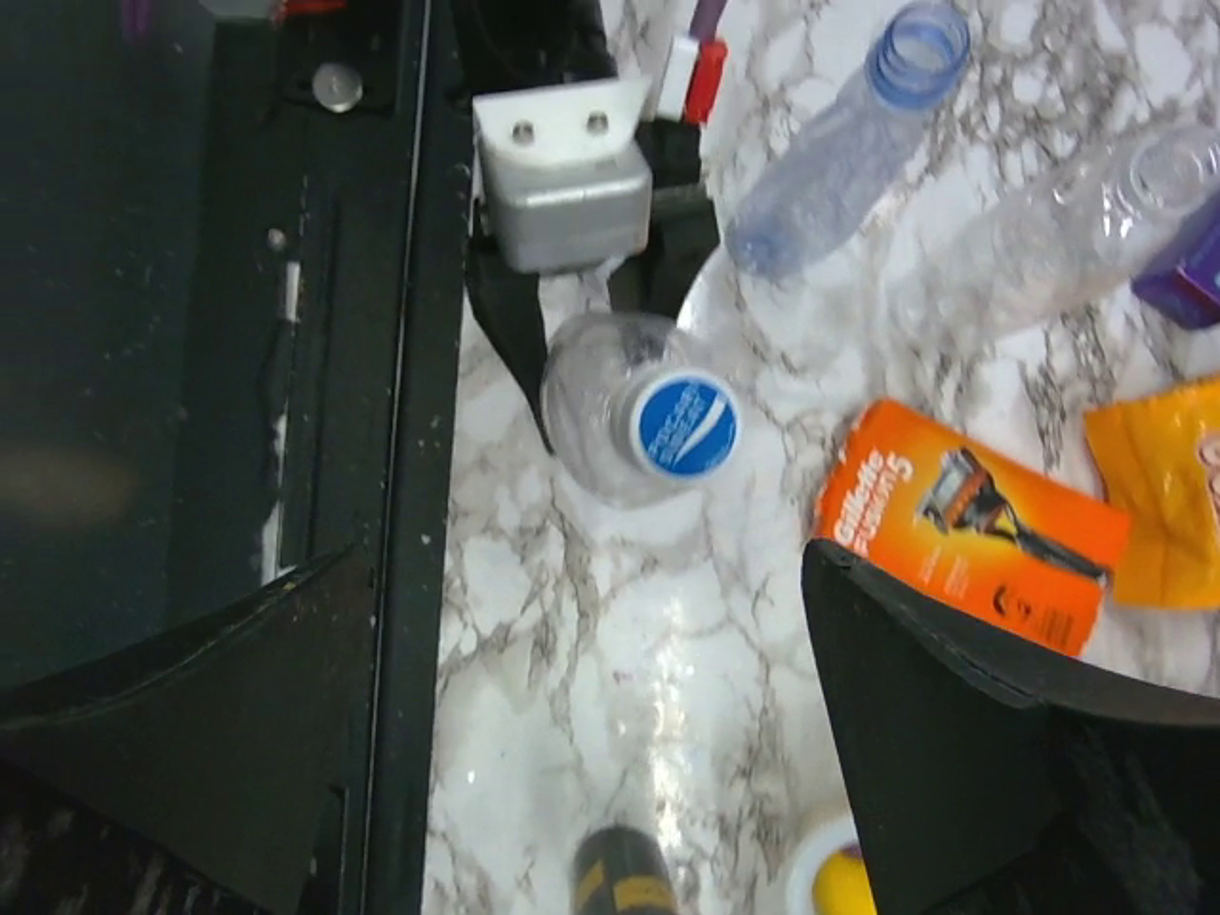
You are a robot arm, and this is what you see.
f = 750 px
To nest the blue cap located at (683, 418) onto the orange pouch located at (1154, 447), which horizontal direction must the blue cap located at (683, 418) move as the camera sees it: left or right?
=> right
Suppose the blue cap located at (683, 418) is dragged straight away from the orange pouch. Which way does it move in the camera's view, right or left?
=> left
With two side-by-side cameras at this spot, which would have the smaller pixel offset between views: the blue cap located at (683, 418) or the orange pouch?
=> the orange pouch
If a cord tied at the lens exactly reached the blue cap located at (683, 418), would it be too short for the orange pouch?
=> yes
